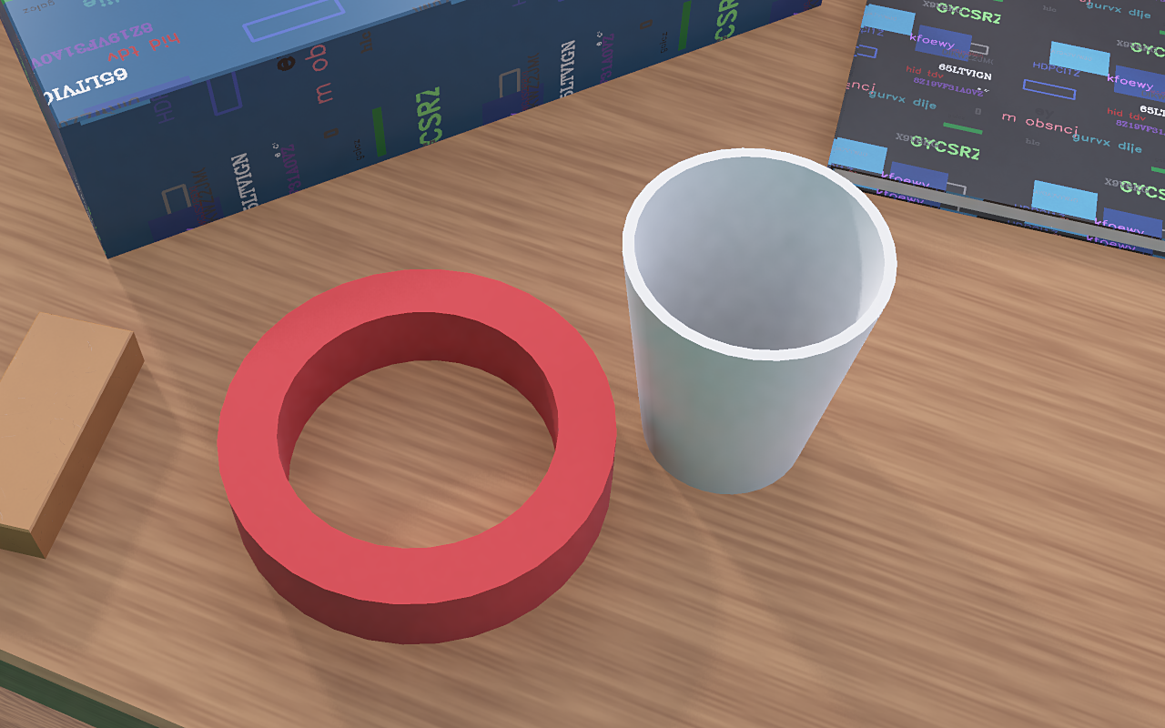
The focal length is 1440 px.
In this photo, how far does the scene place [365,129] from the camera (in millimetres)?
462

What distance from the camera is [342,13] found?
433mm

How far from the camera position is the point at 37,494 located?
15.13 inches

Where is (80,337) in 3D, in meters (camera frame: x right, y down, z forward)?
(-0.144, -0.008, 0.414)

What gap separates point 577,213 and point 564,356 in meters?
0.078

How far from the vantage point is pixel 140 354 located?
0.425 meters

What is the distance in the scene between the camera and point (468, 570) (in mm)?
367

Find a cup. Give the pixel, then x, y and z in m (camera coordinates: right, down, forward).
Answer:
(752,288), at (0.048, -0.022, 0.410)

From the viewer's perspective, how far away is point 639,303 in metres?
0.351

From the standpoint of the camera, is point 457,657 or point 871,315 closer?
point 871,315

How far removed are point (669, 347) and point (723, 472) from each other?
59 mm

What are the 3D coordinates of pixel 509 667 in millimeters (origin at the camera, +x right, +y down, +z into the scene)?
(-19, 79, 377)

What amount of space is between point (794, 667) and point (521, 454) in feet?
0.320

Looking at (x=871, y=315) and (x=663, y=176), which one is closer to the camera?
(x=871, y=315)

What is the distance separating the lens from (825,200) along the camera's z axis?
377 mm

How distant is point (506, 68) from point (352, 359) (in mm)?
117

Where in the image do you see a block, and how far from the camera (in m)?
[56, 421], 0.398 m

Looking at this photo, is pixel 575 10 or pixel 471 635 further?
pixel 575 10

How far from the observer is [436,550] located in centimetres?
37.0
